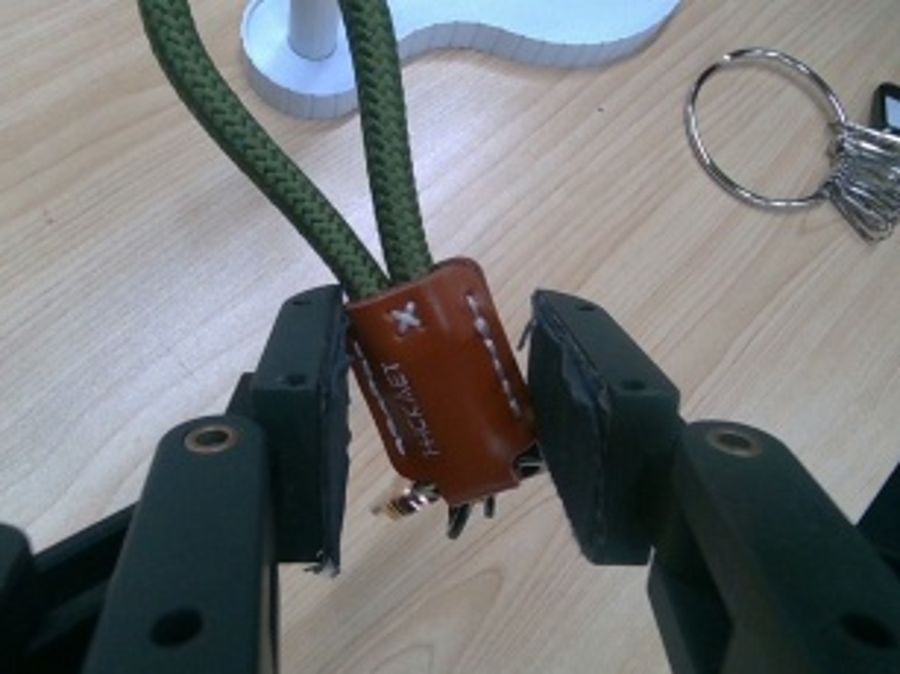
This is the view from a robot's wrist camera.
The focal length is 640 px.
**Find the distance between the orange tag at (435, 367) and the camera. Measure in metres. Use a full sentence.**
The camera depth at the orange tag at (435, 367) is 0.100 meters.

**need width of the orange tag at (435, 367)
Measure in metres. Use a full sentence.**
The orange tag at (435, 367) is roughly 0.025 meters across.

**From end to end, how long is the orange tag at (435, 367) (metres)? Use a full sentence.**
In the real world, the longest dimension of the orange tag at (435, 367) is about 0.038 meters.

